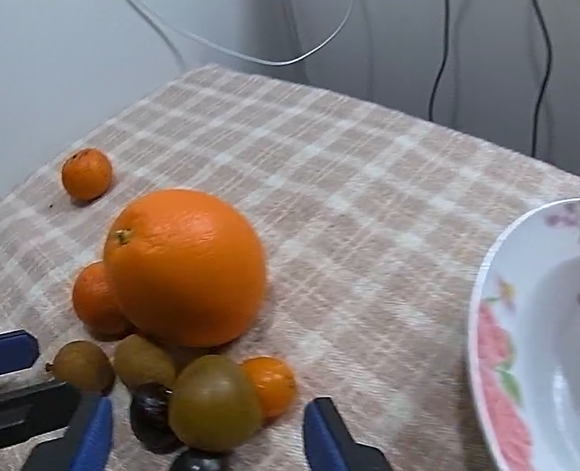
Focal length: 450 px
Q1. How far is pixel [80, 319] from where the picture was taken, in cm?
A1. 21 cm

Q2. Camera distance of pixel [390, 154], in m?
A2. 0.28 m

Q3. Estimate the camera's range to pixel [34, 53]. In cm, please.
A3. 32 cm

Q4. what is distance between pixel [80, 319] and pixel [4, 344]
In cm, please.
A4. 5 cm

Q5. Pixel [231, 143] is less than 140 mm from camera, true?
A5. No

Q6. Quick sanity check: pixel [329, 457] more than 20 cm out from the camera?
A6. No

